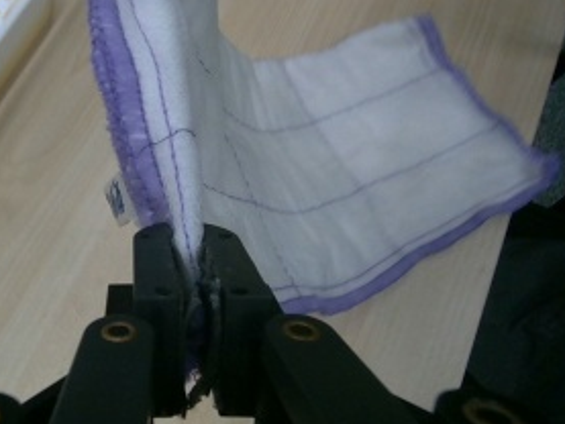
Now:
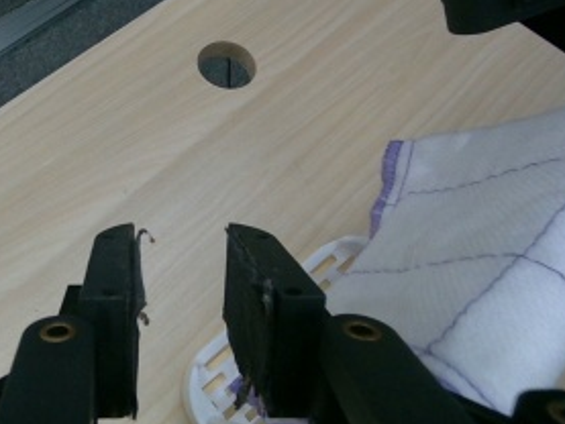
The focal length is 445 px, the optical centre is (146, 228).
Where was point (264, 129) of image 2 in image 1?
out of view
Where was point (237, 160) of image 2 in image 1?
out of view
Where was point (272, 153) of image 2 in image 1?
out of view
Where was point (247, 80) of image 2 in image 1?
out of view
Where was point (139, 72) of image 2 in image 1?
out of view
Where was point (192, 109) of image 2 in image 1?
out of view
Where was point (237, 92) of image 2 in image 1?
out of view
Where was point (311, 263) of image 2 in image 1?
out of view
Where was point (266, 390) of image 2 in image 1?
on the gripper
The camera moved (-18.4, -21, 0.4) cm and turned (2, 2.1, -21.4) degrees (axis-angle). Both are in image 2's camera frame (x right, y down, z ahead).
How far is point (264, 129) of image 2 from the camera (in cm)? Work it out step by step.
Match in image 1: out of view, so can't triangulate
Depth: about 34.6 cm
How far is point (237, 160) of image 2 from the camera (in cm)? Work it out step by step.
Match in image 1: out of view, so can't triangulate
Depth: about 33.4 cm
